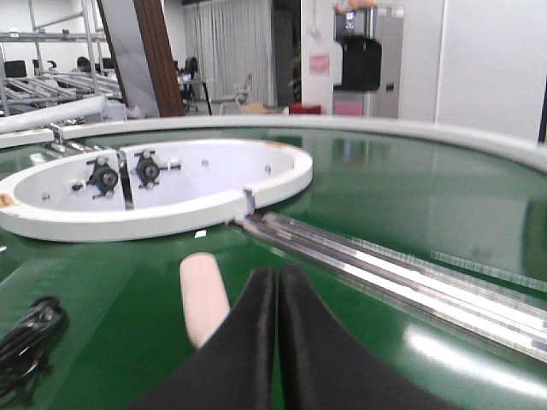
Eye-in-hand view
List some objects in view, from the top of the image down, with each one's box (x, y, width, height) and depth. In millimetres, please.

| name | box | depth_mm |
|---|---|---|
| black round knob | [136, 155, 25, 31] | 1110 |
| black round knob | [99, 168, 19, 22] | 1040 |
| metal rail | [240, 213, 307, 149] | 411 |
| pale pink oblong object | [180, 253, 50, 95] | 356 |
| black cable bundle | [0, 296, 67, 103] | 374 |

